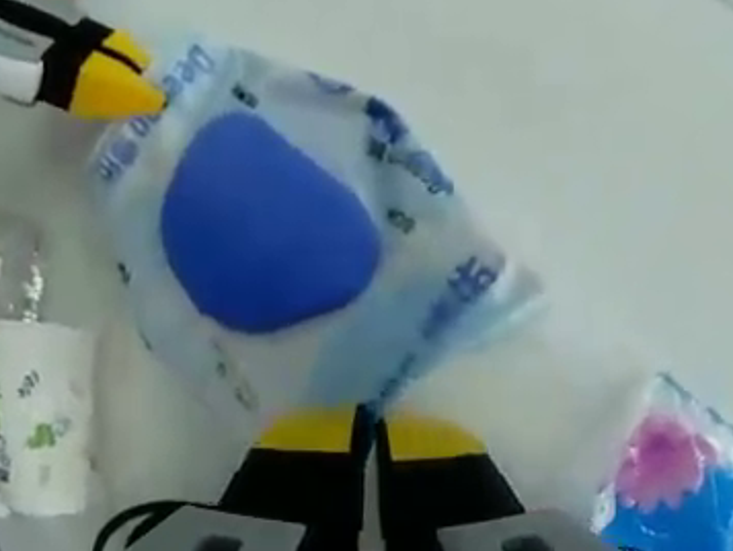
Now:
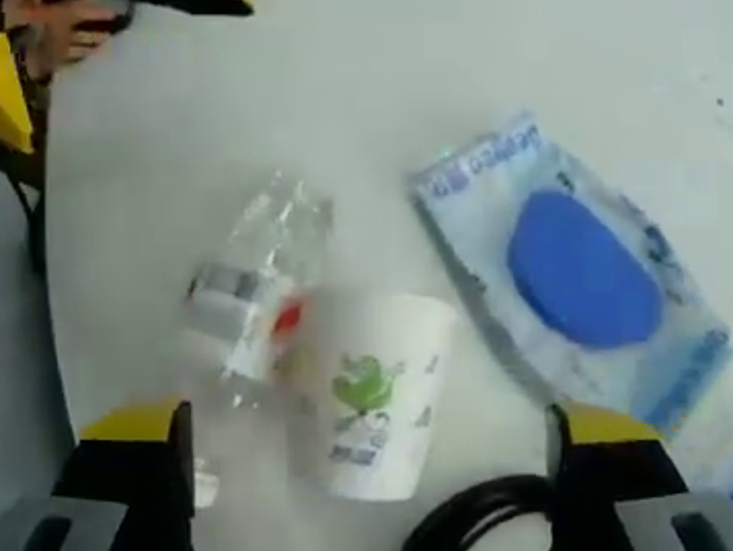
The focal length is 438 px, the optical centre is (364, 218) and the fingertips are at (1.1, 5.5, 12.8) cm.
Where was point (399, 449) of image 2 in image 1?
[28, 467]
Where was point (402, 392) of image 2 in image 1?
[5, 414]
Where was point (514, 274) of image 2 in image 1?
[166, 253]
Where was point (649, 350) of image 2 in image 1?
[348, 321]
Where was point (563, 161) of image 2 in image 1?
[239, 68]
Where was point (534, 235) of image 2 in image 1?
[185, 192]
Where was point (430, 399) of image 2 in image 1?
[42, 419]
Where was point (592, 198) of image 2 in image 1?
[277, 101]
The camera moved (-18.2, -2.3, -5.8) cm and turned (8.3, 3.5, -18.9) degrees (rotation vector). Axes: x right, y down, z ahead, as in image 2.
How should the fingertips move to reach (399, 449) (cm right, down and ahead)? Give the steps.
In image 1: (28, 467)
Lens distortion: too large to triangulate
Estimated depth ≈ 14.7 cm
Right of the camera ≈ 1.3 cm
Down from the camera ≈ 8.6 cm
From the fingertips = (right, down, depth) − fingertips = (1.3, 8.6, 14.7) − (1.1, 5.5, 12.8) = (0.2, 3.1, 1.9) cm
Between the fingers? no
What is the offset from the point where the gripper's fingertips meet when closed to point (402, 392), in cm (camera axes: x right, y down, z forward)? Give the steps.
In image 1: (5, 414)
Lens distortion: too large to triangulate
Estimated depth ≈ 15.4 cm
Right of the camera ≈ 1.4 cm
Down from the camera ≈ 6.5 cm
From the fingertips = (right, down, depth) − fingertips = (1.4, 6.5, 15.4) − (1.1, 5.5, 12.8) = (0.3, 1.0, 2.6) cm
Between the fingers? no
